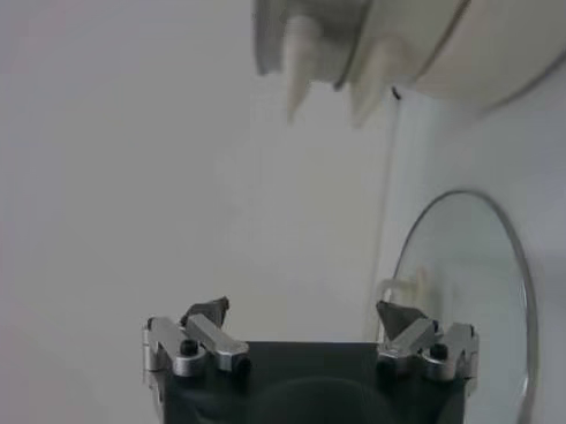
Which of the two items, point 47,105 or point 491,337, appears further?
point 47,105

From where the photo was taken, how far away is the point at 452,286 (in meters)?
0.359

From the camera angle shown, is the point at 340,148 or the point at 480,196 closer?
the point at 480,196

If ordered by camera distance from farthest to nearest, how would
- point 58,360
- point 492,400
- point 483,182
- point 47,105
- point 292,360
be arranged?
point 47,105 > point 58,360 > point 483,182 > point 492,400 > point 292,360

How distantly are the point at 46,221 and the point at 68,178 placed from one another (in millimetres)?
79

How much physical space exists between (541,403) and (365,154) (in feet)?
1.497

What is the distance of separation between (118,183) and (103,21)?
290mm

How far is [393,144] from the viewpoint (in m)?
0.621

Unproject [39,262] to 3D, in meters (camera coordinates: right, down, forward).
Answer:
(-0.391, 0.081, 0.610)

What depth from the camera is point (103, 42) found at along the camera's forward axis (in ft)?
2.157

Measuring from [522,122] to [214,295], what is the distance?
1.573ft

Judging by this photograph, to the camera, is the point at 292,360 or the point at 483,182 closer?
the point at 292,360

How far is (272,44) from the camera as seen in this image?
0.856 feet

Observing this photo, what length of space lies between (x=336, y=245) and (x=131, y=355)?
1.203 feet

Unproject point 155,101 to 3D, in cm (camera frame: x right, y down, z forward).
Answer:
(-21.7, -18.7, 64.6)

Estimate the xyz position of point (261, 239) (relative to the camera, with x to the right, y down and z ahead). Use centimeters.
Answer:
(-3.5, 4.4, 62.1)

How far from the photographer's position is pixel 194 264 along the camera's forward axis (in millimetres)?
614

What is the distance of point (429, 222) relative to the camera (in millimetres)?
433

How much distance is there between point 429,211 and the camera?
43.8 centimetres

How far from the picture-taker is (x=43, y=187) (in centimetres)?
62.7

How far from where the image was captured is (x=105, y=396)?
587 mm

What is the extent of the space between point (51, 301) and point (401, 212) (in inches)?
21.99

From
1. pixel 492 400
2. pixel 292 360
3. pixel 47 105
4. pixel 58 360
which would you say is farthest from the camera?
pixel 47 105
